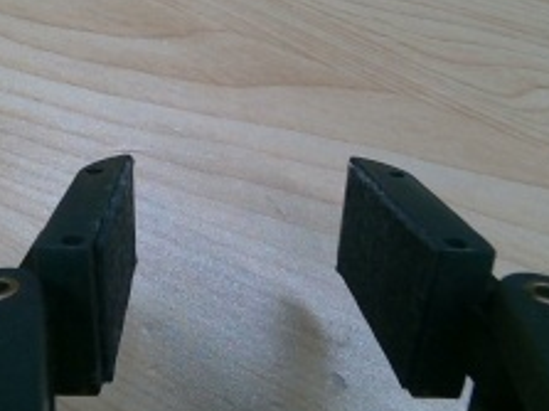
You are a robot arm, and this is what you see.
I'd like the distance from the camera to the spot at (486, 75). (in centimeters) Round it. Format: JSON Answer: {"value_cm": 17}
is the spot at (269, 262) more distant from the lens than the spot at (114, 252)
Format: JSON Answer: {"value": true}
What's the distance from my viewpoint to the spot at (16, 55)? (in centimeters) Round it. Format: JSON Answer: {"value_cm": 15}
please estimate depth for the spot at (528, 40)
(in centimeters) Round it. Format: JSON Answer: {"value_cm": 19}
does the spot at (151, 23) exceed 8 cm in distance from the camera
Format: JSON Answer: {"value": true}
